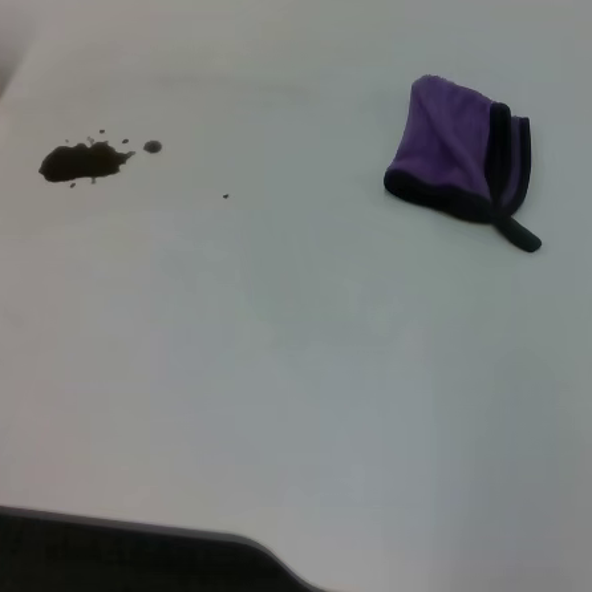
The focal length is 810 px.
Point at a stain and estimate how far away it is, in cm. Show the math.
Position in the image: (96, 161)
Edges: (43, 162), (125, 162)
Span in the image = 125 − 43 = 82 px
Actual span ≈ 6.1 cm
Distance from the camera = focal length × actual span ÷ span in the image = 810 × 6.1 ÷ 82 = 60.3 cm
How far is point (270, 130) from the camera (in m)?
0.63
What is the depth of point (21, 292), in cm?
55.2
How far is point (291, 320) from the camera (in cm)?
54.3
